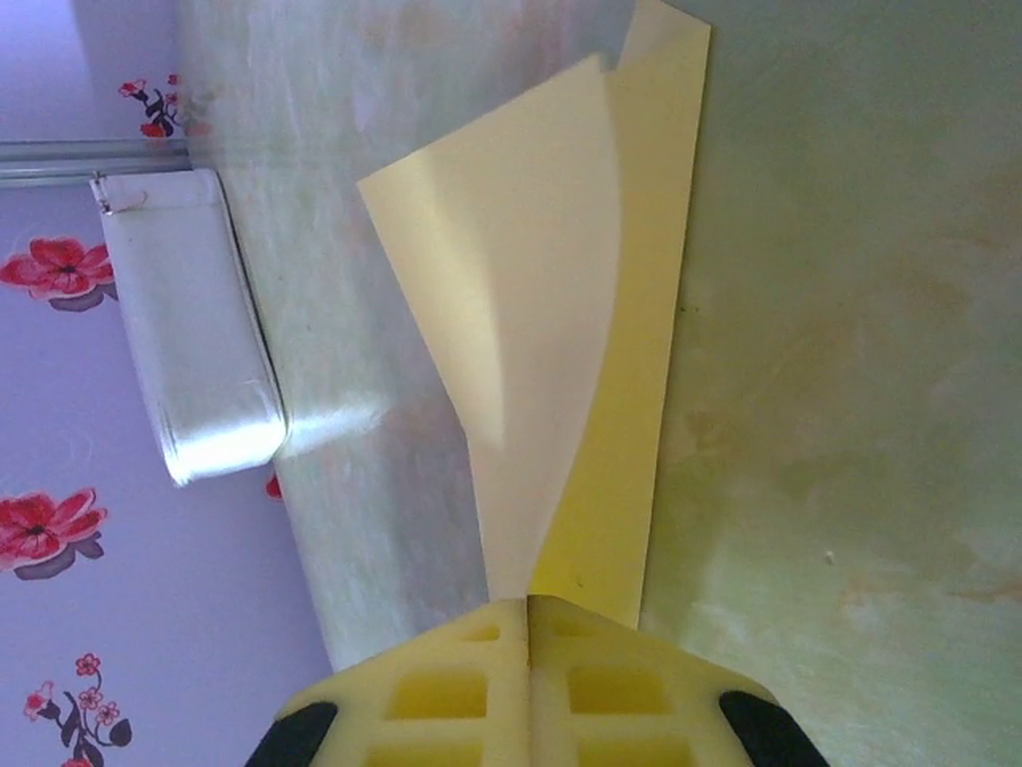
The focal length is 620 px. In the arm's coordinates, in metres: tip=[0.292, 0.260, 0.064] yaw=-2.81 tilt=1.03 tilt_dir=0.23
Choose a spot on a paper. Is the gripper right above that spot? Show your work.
Paper: pixel (530, 230)
Spot straight below the gripper: (761, 523)
Offset right in the picture ~ -0.067 m
Offset up in the picture ~ 0.049 m
Picture right, in the arm's axes = (cos(yaw), sin(yaw)) = (cos(-2.81), sin(-2.81)) = (-0.946, -0.326)
Picture up, in the arm's axes = (-sin(yaw), cos(yaw)) = (0.326, -0.946)
Move = offset right * picture right + offset up * picture up = -0.067 * (-0.946, -0.326) + 0.049 * (0.326, -0.946) = (0.079, -0.025) m
New position = tip + move = (0.292, 0.260) + (0.079, -0.025) = (0.371, 0.235) m
Length of the move = sqrt(0.079**2 + (-0.025)**2) = 0.083 m
Lined up (within 0.02 m)? 0.083 >= 0.02, so no
